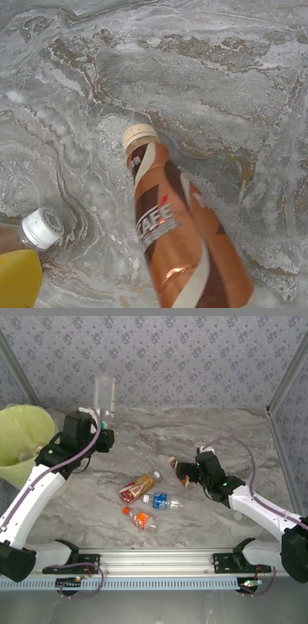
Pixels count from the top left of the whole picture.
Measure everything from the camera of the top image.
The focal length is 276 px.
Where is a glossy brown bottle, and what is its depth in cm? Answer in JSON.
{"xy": [179, 249], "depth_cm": 16.2}
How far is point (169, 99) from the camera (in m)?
0.28
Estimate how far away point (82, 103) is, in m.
0.31
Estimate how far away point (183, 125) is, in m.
0.27
